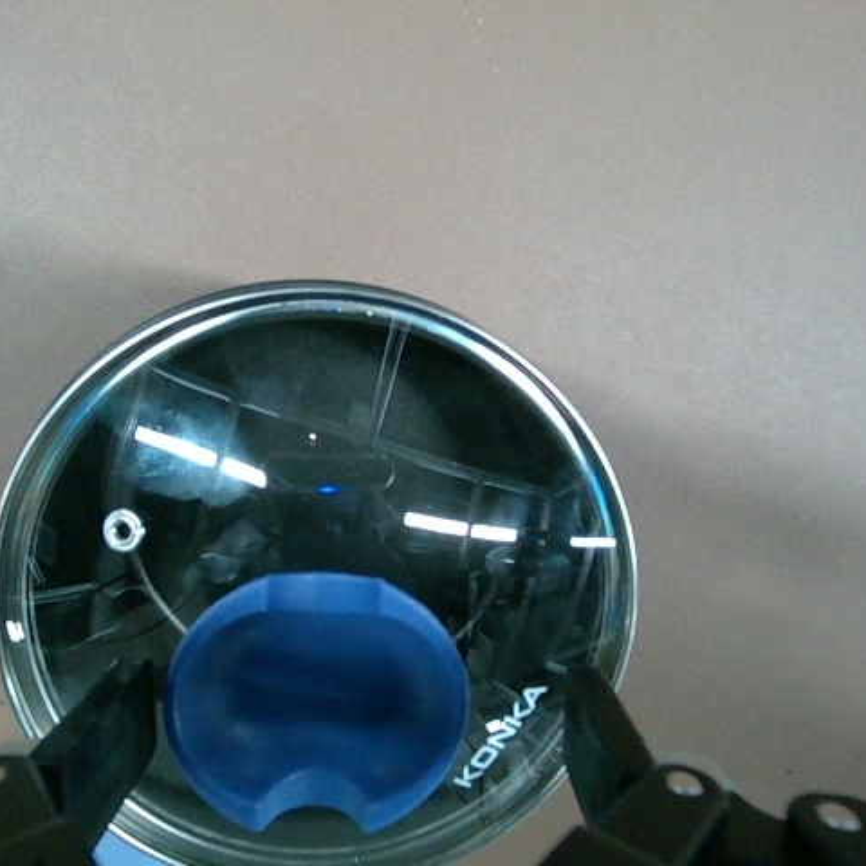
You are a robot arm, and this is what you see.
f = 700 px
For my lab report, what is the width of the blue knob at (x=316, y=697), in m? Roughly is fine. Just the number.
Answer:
0.06
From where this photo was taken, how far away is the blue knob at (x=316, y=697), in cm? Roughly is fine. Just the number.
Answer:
15
